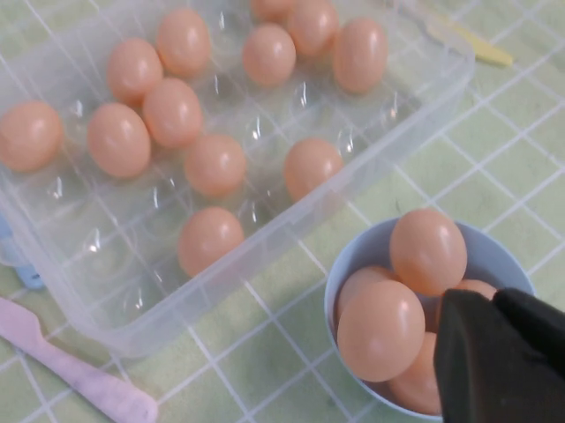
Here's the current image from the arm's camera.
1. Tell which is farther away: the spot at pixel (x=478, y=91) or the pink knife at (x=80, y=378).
The spot at pixel (x=478, y=91)
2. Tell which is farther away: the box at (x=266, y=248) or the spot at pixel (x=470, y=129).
The spot at pixel (x=470, y=129)
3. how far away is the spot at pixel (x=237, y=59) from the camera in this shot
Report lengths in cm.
46.3 centimeters
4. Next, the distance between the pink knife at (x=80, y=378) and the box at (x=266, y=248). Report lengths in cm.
14.0 centimeters
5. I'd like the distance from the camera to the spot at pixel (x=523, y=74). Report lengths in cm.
45.2 centimeters
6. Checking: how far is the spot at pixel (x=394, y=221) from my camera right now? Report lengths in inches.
12.7 inches
